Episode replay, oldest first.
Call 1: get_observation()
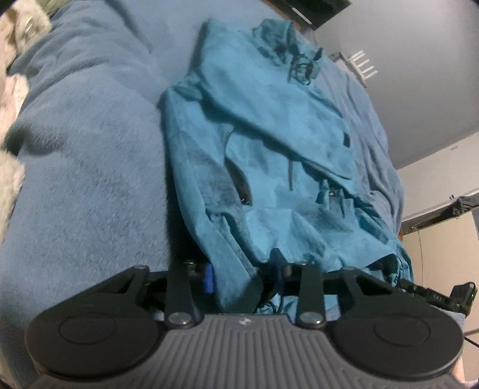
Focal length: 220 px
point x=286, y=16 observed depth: 137.4 cm
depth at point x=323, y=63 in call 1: 68.0 cm
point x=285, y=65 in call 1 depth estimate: 59.4 cm
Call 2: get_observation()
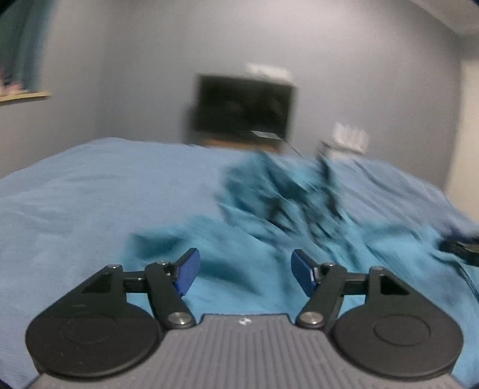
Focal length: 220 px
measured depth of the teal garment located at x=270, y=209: 36.9 cm
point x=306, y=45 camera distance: 150.3 cm
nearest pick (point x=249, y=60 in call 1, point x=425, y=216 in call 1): point x=249, y=60 in call 1
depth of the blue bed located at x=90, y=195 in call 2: 40.1 cm
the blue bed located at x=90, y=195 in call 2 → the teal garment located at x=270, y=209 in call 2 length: 37.8 cm
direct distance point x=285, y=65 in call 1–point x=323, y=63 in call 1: 21.2 cm
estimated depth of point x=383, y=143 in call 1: 98.6 cm
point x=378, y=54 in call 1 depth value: 149.3 cm
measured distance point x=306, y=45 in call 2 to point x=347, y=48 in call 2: 37.3 cm
